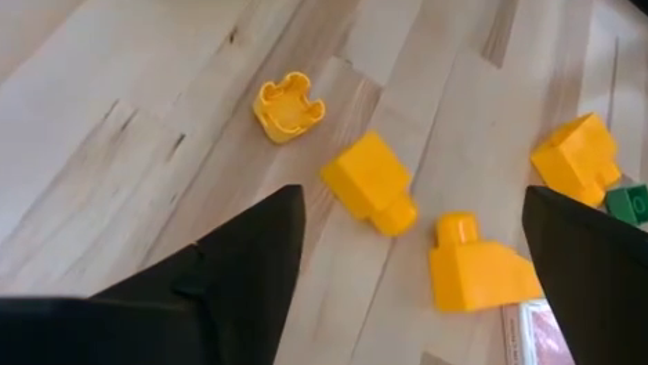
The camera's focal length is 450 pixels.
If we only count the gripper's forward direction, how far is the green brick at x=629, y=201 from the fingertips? 23.2 centimeters
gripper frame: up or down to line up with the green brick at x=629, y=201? Down
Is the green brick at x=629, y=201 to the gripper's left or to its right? Right
